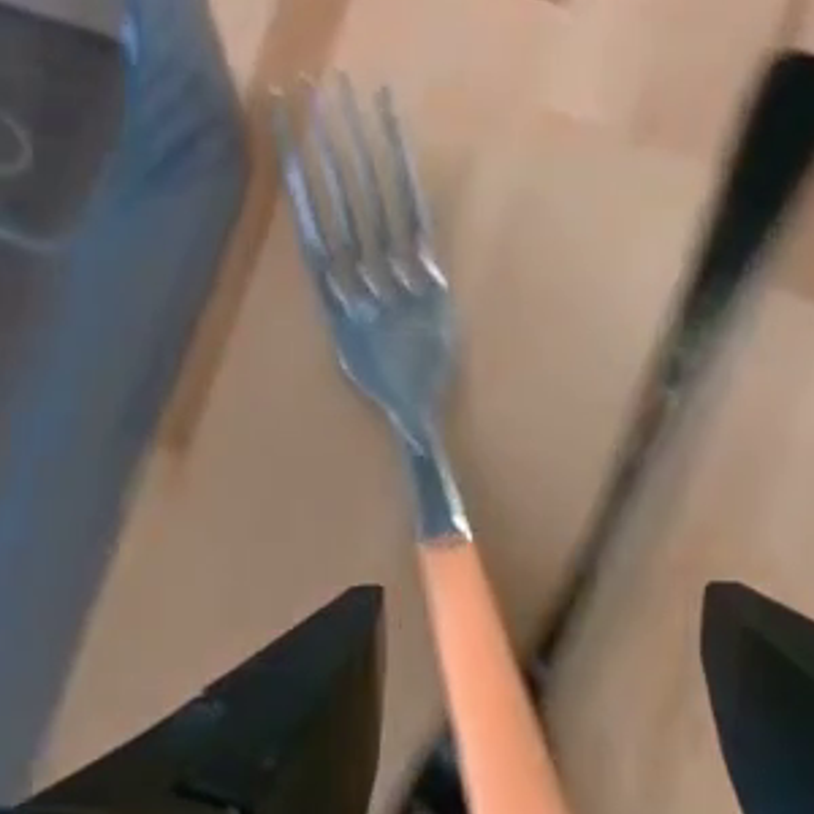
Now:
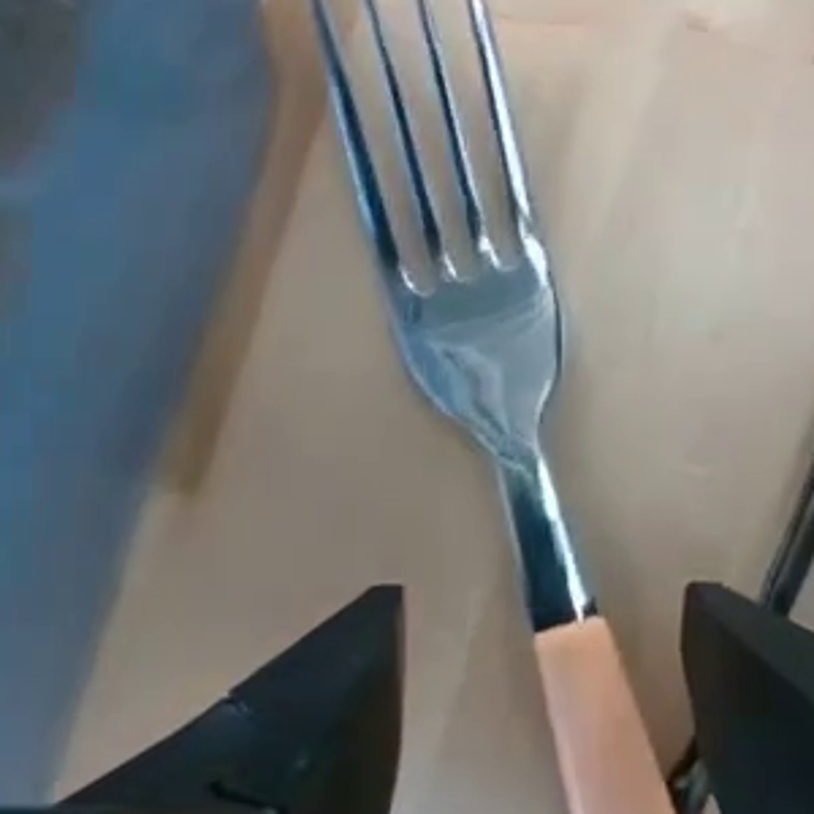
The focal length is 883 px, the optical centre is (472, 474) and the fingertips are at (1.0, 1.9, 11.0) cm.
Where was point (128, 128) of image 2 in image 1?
[143, 197]
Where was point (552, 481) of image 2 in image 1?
[440, 442]
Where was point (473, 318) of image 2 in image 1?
[387, 324]
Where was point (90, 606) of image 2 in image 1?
[102, 538]
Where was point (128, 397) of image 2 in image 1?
[137, 383]
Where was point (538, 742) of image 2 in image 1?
[425, 633]
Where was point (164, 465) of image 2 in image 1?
[161, 430]
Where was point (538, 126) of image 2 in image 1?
[437, 189]
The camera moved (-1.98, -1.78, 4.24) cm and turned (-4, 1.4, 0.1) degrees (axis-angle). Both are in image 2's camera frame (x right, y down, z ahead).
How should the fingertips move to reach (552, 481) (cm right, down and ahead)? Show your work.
Same point in image 1: (440, 442)
Lens distortion: small
Corrected for the turn = (440, 442) rotated by (4, -1.4, -0.1) degrees = (418, 380)
Shift in x = 418 − 552 = -134 px
Pixels from centre = 418 − 472 = -54 px
Depth = (focal length × move right − pixels from centre × move ahead) ÷ shift = (883 × (-1.98) − (-54) × 4.24) ÷ (-134) = (-1748.34 − (-228.96)) ÷ (-134) = -1519.38 ÷ (-134) = 11.3 cm
Right of the camera = (x − centre x) × depth ÷ focal length = (552 − 472) × 11.3 ÷ 883 = 1.0 cm
Down from the camera = (y − centre y) × depth ÷ focal length = (481 − 474) × 11.3 ÷ 883 = 0.1 cm
From the fingertips = (right, down, depth) − fingertips = (1.0, 0.1, 11.3) − (1.0, 1.9, 11.0) = (0.0, -1.8, 0.3) cm
Between the fingers? maybe
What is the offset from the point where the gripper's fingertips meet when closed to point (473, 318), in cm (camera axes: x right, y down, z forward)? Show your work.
Same point in image 1: (387, 324)
Lens distortion: small
Corrected for the turn = (387, 324) rotated by (4, -1.4, -0.1) degrees = (363, 259)
Shift in x = 363 − 473 = -110 px
Pixels from centre = 363 − 472 = -109 px
Depth = (focal length × move right − pixels from centre × move ahead) ÷ shift = (883 × (-1.98) − (-109) × 4.24) ÷ (-110) = (-1748.34 − (-462.16)) ÷ (-110) = -1286.18 ÷ (-110) = 11.7 cm
Right of the camera = (x − centre x) × depth ÷ focal length = (473 − 472) × 11.7 ÷ 883 = 0.0 cm
Down from the camera = (y − centre y) × depth ÷ focal length = (318 − 474) × 11.7 ÷ 883 = -2.1 cm
From the fingertips = (right, down, depth) − fingertips = (0.0, -2.1, 11.7) − (1.0, 1.9, 11.0) = (-1.0, -4.0, 0.7) cm
Between the fingers? no
